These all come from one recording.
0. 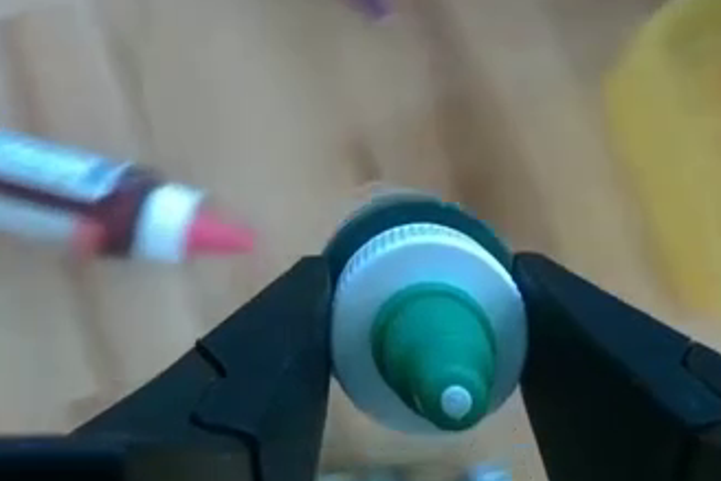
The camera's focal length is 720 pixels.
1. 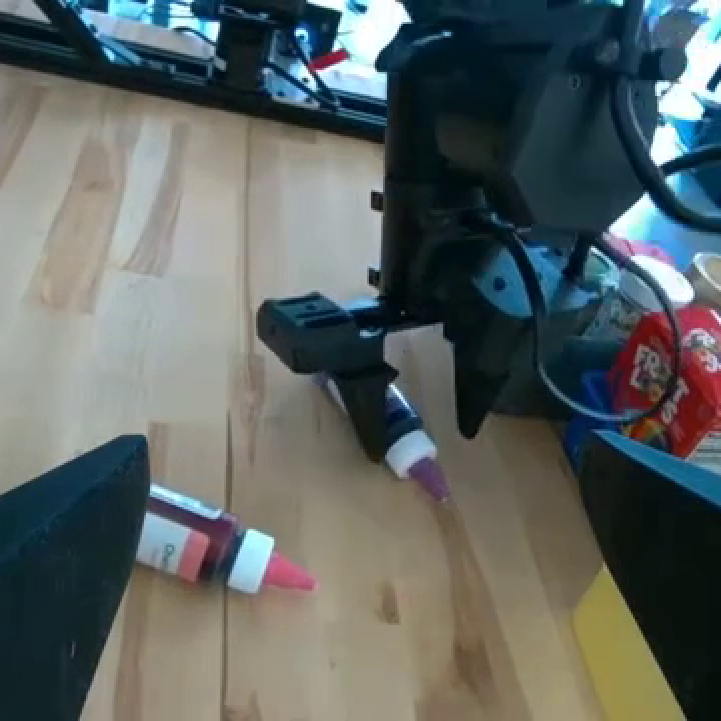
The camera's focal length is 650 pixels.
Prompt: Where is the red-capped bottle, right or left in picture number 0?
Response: left

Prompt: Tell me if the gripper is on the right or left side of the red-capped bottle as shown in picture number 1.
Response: right

